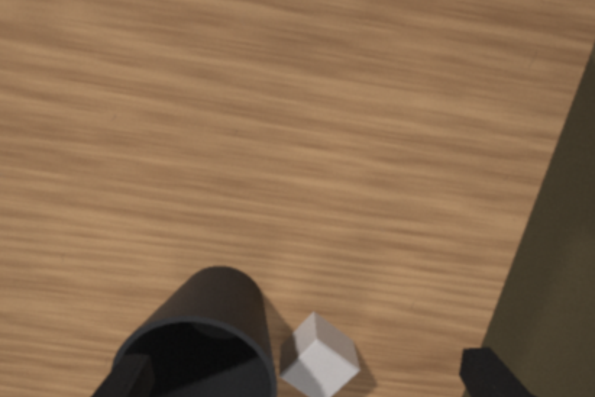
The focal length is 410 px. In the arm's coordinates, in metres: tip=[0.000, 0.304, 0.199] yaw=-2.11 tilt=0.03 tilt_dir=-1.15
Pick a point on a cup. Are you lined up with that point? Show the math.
Cup: pixel (207, 362)
Spot straight below the gripper: (298, 225)
Offset right in the picture ~ -0.061 m
Offset up in the picture ~ -0.082 m
Picture right, in the arm's axes = (cos(yaw), sin(yaw)) = (cos(-2.11), sin(-2.11)) = (-0.513, -0.858)
Picture up, in the arm's axes = (-sin(yaw), cos(yaw)) = (0.858, -0.513)
Move = offset right * picture right + offset up * picture up = -0.061 * (-0.513, -0.858) + (-0.082) * (0.858, -0.513) = (-0.039, 0.094) m
New position = tip + move = (0.000, 0.304) + (-0.039, 0.094) = (-0.039, 0.398) m
Length of the move = sqrt((-0.039)**2 + 0.094**2) = 0.102 m
Lined up (within 0.02 m)? 0.102 >= 0.02, so no
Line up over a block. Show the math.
Block: pixel (317, 358)
Spot straight below the gripper: (298, 225)
Offset right in the picture ~ 0.009 m
Offset up in the picture ~ -0.075 m
Picture right, in the arm's axes = (cos(yaw), sin(yaw)) = (cos(-2.11), sin(-2.11)) = (-0.513, -0.858)
Picture up, in the arm's axes = (-sin(yaw), cos(yaw)) = (0.858, -0.513)
Move = offset right * picture right + offset up * picture up = 0.009 * (-0.513, -0.858) + (-0.075) * (0.858, -0.513) = (-0.069, 0.031) m
New position = tip + move = (0.000, 0.304) + (-0.069, 0.031) = (-0.069, 0.335) m
Length of the move = sqrt((-0.069)**2 + 0.031**2) = 0.076 m
Lined up before the move (within 0.02 m)? 0.076 >= 0.02, so no
